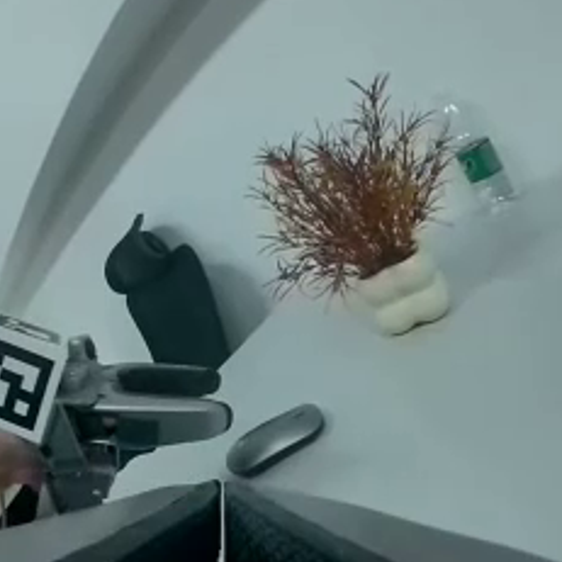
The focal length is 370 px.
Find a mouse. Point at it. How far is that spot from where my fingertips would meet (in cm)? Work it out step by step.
Where the fingertips would meet: pixel (205, 482), depth ~ 10.7 cm
Mouse: pixel (276, 439), depth ~ 35.0 cm
Ahead = object depth - fingertip depth = 35.0 - 10.7 = 24.3 cm
Right of the fingertips ~ 5.4 cm
Down from the fingertips ~ 7.5 cm
Distance = sqrt(ahead**2 + right**2 + down**2) = sqrt(24.3**2 + 5.4**2 + 7.5**2) = 26.0 cm
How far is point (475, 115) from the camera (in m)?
0.521
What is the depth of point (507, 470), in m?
0.181
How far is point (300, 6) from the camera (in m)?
0.582
